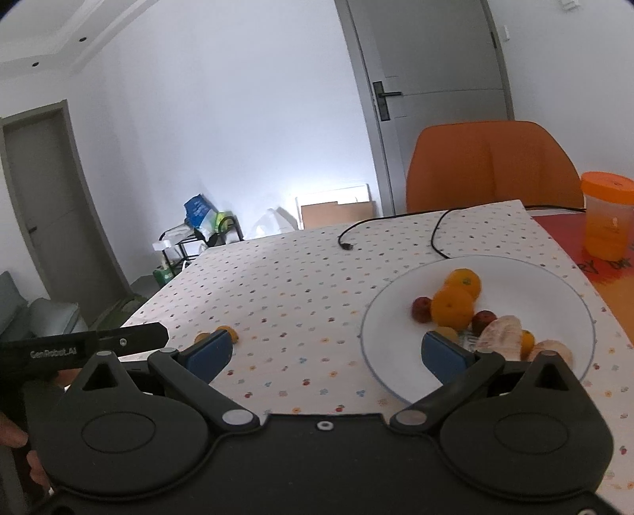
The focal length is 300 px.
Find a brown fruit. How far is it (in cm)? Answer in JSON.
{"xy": [421, 306], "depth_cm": 27.2}
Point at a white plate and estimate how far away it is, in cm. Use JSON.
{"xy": [518, 288], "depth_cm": 25.3}
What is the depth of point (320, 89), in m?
1.480
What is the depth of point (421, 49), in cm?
124.0
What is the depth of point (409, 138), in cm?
150.4
